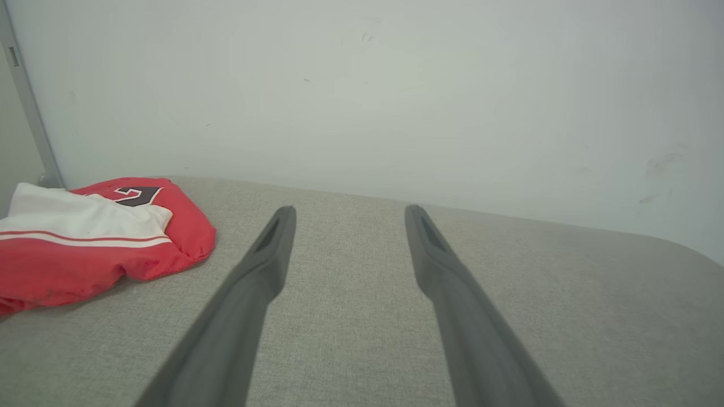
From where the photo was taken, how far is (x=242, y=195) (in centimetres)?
42.8

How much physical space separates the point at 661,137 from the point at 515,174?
34.0cm

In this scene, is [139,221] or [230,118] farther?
[230,118]

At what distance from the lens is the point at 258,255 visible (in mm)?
80

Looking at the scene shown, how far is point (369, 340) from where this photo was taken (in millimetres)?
234

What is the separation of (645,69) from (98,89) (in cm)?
113.9

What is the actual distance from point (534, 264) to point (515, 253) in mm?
27

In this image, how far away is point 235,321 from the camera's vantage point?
6.3 cm

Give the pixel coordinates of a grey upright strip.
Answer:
(28, 108)

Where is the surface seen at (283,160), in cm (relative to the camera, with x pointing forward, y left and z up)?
(62.9, 17.3, 8.0)

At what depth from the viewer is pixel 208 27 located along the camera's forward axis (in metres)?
0.510

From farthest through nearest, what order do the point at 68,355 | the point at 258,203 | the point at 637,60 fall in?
the point at 637,60, the point at 258,203, the point at 68,355

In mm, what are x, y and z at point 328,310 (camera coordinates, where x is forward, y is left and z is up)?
(254, 29, -107)

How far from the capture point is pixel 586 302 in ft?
1.012

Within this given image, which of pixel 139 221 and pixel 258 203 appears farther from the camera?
pixel 258 203

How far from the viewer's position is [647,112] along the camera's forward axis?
0.567 metres

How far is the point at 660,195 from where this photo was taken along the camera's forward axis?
65.7 cm

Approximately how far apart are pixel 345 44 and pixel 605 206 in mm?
735
